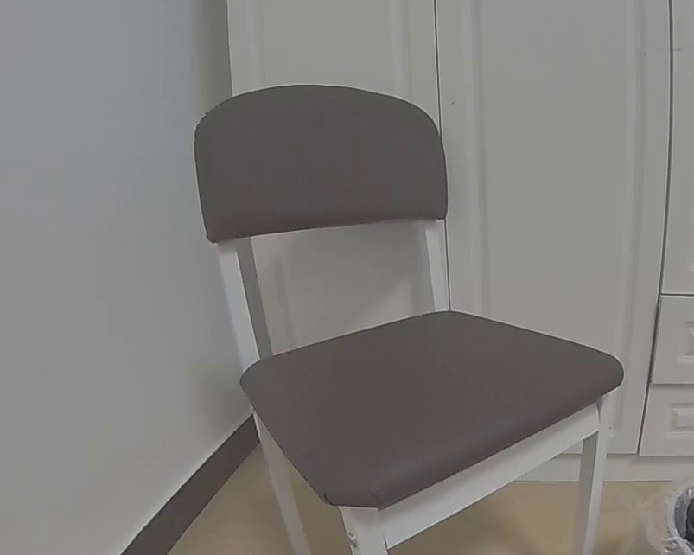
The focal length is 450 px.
Query: Depth estimate for point (370, 438), please. Give it in cm. Tell me briefly.
Result: Measured from the camera, point (370, 438) is 37.1cm away.
Query: Looking at this photo, what's the depth of point (548, 408) in cm? Tell me briefly.
Result: Along the camera's viewing axis, point (548, 408) is 38.8cm out.
Query: What depth does the camera see point (295, 315) at in cm? Tell me briefly.
Result: The camera sees point (295, 315) at a depth of 95.5cm.
Query: From where the camera is, is point (474, 204) the more distant one compared to point (255, 517)?
Result: Nope.
Query: How far is point (626, 343) from me, looking through this camera in cm? Tell me briefly.
Result: Judging by eye, point (626, 343) is 73.4cm from the camera.
Query: How far does the camera sit from point (348, 277) in cm? Tell me briefly.
Result: The z-distance from the camera to point (348, 277) is 89.4cm.
